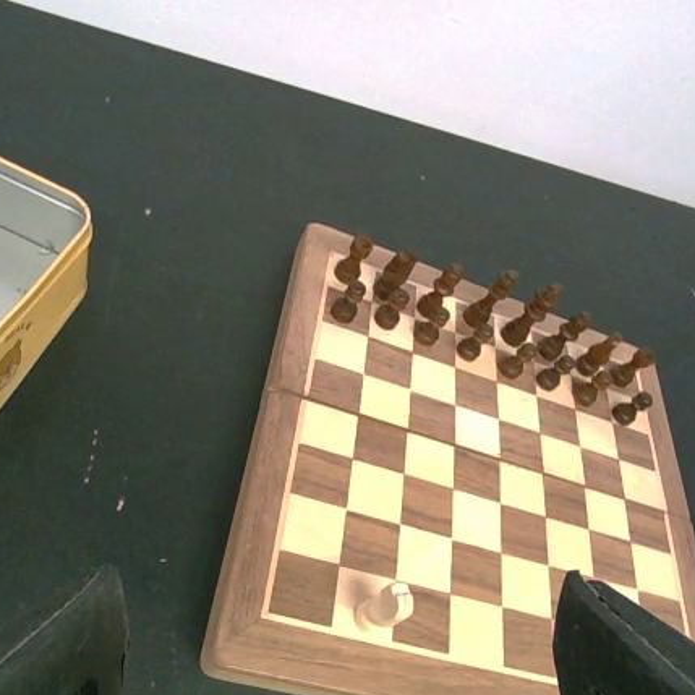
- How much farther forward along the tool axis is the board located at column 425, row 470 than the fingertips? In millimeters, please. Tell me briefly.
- 231 millimetres in the pointing direction.
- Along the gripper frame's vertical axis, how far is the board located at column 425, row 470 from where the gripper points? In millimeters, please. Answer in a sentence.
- Shift 121 millimetres down.
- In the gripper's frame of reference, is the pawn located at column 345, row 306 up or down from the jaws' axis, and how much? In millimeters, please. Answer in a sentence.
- Move 48 millimetres down.
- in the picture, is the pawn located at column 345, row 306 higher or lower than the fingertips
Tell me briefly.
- The pawn located at column 345, row 306 is higher in the picture.
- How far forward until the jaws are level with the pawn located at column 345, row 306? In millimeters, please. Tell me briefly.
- Approximately 298 millimetres.
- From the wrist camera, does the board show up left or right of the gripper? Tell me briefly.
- Right, judging by the image.
